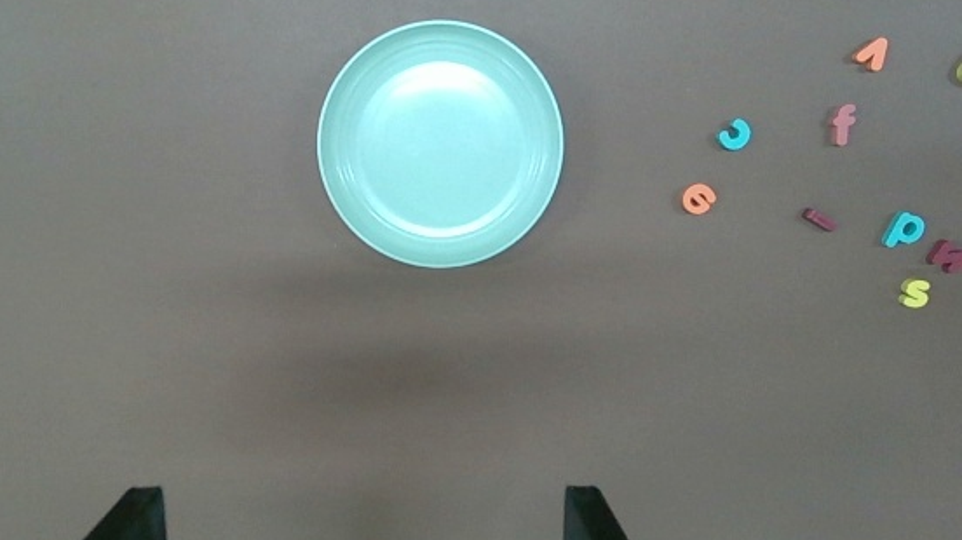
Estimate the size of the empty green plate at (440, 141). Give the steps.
True size ≈ 19.6 cm
Edges: (440, 21), (440, 267)
Size in the image = 267 − 21 = 246 px
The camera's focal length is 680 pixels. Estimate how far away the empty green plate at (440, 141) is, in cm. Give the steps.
Depth = focal length × true size / size in the image = 680 × 19.6 / 246 = 54.2 cm
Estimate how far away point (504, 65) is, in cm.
53.9
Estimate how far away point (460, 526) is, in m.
0.636
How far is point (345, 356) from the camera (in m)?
0.606
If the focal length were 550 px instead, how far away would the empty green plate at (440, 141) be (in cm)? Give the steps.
Depth = focal length × true size / size in the image = 550 × 19.6 / 246 = 43.8 cm
